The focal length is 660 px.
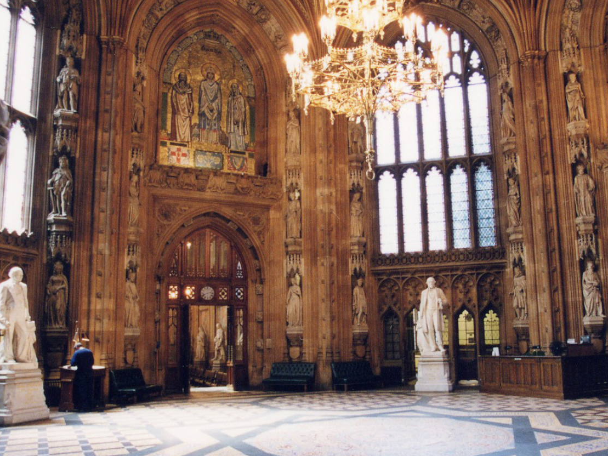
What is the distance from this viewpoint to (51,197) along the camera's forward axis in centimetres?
1580

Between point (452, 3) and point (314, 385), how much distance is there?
41.9ft

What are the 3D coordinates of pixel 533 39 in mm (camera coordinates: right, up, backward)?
(6703, 5523, -18798)

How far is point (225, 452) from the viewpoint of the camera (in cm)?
858

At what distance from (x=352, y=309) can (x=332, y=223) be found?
2.64 m

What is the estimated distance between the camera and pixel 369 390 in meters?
18.2

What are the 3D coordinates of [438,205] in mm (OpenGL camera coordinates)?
(4394, 746, -21208)

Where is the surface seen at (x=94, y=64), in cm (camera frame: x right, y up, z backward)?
(-539, 420, -1688)

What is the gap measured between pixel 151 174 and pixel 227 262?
3553 mm

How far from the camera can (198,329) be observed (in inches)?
941

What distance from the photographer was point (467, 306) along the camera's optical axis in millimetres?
20369

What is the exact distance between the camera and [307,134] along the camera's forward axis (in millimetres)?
19973

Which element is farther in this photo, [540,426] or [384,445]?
[540,426]

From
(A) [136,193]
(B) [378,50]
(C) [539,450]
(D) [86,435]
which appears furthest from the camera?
(A) [136,193]

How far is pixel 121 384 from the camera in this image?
15859mm

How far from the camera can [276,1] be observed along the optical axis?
66.8 feet

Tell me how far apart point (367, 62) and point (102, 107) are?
7.95 metres

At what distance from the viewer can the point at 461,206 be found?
68.9 ft

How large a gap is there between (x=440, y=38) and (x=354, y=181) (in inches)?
328

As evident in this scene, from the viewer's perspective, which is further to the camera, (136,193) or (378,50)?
(136,193)

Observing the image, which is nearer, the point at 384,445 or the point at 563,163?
the point at 384,445

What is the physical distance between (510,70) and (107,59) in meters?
11.8

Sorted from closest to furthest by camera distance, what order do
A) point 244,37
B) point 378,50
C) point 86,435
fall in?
point 86,435 → point 378,50 → point 244,37
